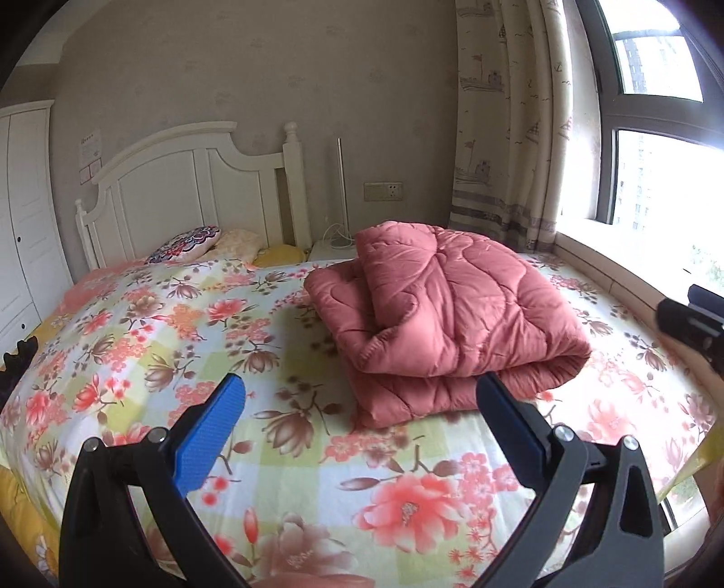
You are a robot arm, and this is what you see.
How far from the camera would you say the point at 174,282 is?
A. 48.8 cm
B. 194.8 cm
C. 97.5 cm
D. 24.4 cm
A
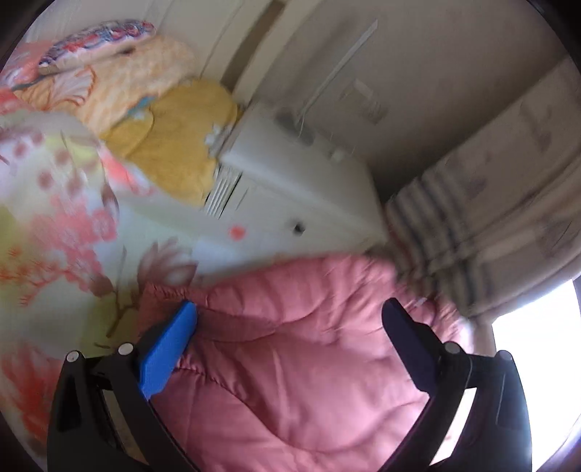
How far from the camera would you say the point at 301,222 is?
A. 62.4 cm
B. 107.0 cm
A
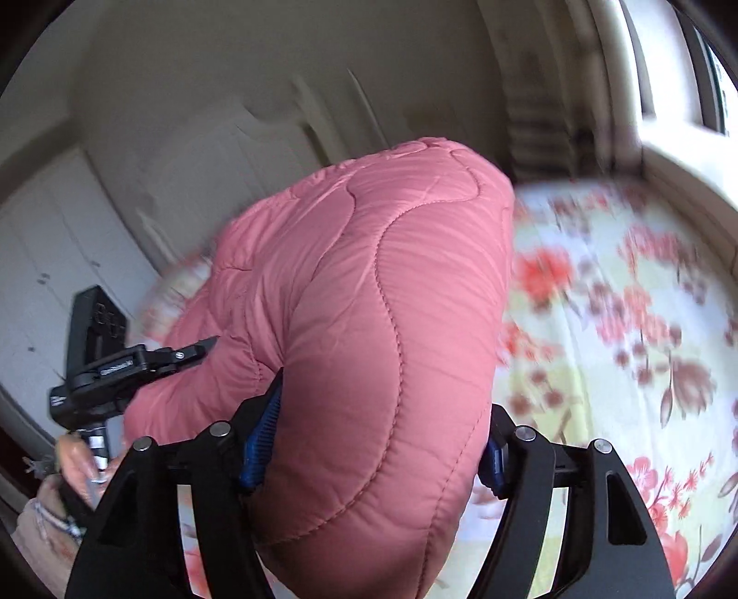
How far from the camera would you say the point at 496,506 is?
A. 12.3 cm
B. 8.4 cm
A
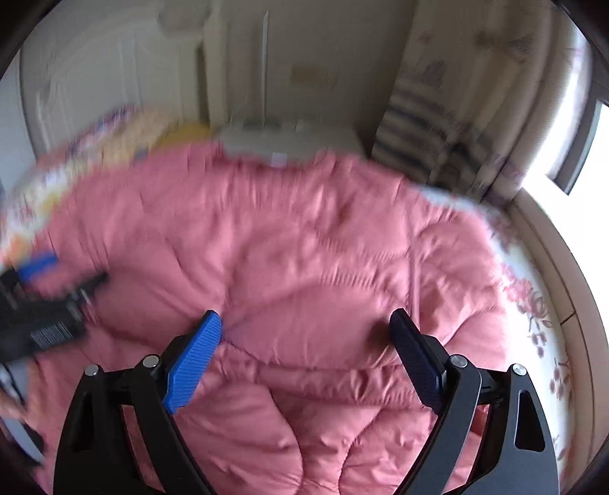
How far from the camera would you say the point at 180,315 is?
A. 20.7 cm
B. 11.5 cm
B
